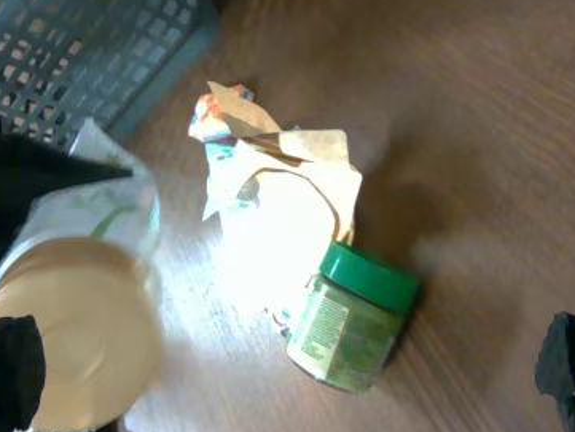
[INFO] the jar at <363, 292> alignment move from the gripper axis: Right by 5.0 centimetres / down by 14.1 centimetres
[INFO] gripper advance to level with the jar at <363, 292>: 19.4 centimetres
